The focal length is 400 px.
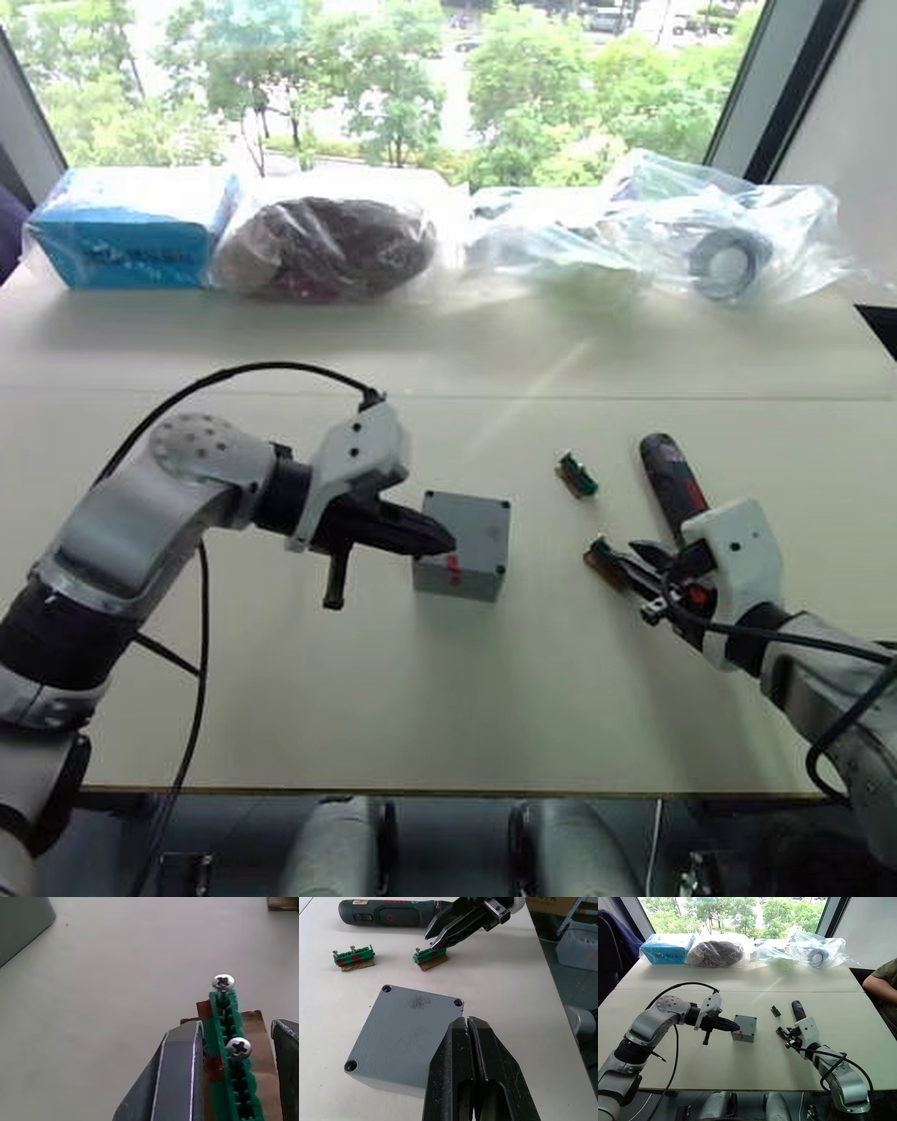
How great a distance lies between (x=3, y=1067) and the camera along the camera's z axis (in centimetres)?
13.8

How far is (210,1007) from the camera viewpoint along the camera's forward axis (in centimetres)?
12.2

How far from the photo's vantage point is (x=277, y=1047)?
0.320 feet

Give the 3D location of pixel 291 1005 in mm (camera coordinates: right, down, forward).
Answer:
(49, -1, 130)

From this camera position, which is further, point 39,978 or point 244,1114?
point 39,978

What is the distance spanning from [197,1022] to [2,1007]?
3.29 inches

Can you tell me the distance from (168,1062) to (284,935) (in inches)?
3.75

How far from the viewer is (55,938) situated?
0.169 metres

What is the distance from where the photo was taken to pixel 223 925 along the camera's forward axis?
156 millimetres

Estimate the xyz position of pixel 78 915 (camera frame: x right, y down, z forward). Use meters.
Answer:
(-0.030, -0.040, 0.174)

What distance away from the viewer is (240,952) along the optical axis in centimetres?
14.7

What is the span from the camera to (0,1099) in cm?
13.1

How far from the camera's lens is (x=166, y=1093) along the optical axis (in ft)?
0.227

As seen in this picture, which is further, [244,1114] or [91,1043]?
[91,1043]

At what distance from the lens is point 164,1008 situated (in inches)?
5.46

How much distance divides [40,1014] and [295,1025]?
0.305 ft

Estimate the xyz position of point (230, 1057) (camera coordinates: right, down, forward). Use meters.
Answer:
(0.022, 0.013, 0.106)

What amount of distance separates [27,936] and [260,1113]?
11.7 cm

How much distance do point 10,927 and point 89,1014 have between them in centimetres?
4.7
